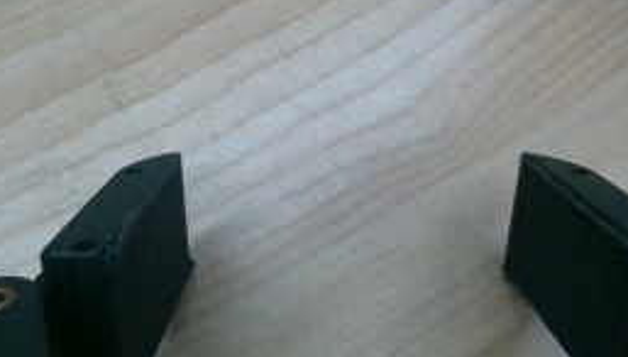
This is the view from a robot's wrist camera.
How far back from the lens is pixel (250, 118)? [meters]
Approximately 0.126 metres.
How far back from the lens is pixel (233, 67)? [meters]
Approximately 0.133 metres.
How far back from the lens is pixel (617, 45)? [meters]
Approximately 0.138 metres.
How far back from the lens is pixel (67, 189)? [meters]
Approximately 0.116 metres.
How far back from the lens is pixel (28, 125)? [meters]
Approximately 0.123 metres.
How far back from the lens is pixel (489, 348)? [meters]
Approximately 0.102 metres.
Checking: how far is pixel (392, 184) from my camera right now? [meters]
Approximately 0.118 metres.
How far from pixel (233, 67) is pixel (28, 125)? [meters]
Approximately 0.050 metres.
